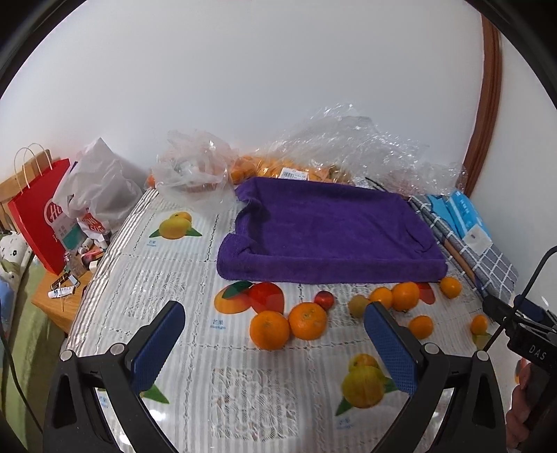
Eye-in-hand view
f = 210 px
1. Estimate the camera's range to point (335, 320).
23.3 cm.
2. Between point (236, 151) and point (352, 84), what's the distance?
34.2 cm.
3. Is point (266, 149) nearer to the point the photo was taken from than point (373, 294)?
No.
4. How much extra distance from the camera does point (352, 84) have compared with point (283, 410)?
23.8 cm.
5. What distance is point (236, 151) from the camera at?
49.2 cm.
